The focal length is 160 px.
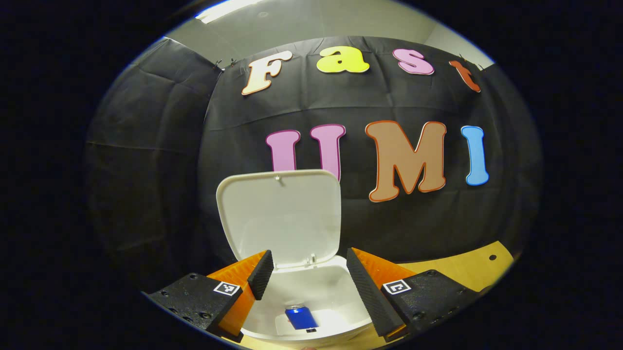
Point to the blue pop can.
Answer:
(301, 317)

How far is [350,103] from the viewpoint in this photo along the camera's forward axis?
0.484 m

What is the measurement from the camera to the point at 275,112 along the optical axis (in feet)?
1.864

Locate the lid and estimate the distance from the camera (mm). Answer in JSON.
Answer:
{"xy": [281, 214], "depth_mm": 223}

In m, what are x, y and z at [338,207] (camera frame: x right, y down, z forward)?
(0.044, 0.059, 0.247)

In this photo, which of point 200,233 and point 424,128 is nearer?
point 424,128

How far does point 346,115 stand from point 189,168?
0.713 metres

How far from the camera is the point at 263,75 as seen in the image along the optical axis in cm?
57.0

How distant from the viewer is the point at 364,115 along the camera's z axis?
0.473m

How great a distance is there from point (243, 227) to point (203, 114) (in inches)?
29.83

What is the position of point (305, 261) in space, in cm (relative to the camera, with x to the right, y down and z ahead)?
(-1.0, 17.7, 24.2)

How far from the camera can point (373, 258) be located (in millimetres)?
110

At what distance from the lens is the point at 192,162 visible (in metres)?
0.564

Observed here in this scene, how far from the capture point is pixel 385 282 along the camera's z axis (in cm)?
6.9

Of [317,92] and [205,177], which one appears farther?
[205,177]

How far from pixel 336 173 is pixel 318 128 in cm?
19.3

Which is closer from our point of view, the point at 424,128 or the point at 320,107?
the point at 424,128

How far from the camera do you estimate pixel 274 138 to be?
57.5 cm

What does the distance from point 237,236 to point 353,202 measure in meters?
0.411
